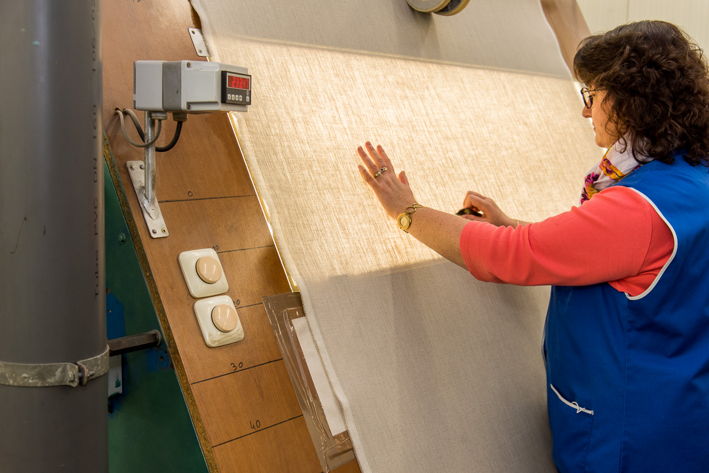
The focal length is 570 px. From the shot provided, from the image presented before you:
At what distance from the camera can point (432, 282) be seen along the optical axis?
4.13ft

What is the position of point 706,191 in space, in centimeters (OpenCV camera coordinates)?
(63, -8, 102)

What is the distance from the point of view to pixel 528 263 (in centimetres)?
101

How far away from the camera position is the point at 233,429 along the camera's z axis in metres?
0.95

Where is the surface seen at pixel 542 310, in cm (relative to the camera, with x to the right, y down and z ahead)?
(48, 19, 145)

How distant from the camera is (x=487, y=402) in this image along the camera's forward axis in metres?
1.24

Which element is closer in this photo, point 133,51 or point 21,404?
point 21,404

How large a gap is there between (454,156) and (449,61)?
0.96ft

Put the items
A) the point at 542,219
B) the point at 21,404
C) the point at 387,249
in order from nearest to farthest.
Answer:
the point at 21,404 < the point at 387,249 < the point at 542,219

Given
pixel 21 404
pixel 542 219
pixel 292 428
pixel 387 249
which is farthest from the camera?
pixel 542 219

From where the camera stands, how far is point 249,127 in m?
1.11

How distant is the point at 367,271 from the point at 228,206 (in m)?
0.31

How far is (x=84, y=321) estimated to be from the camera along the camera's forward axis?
30.2 inches

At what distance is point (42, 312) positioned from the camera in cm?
73

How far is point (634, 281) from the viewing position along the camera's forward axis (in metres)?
1.01

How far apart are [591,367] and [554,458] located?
10.9 inches

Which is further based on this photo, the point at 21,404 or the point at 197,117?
the point at 197,117

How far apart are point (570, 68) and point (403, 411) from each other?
1.39 m

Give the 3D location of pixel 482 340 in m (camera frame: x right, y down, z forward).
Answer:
(0.29, 0.24, 1.29)

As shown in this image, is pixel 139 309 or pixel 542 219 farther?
pixel 542 219

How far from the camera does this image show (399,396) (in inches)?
43.8

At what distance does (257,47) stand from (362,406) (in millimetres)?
745

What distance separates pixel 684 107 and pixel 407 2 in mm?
737
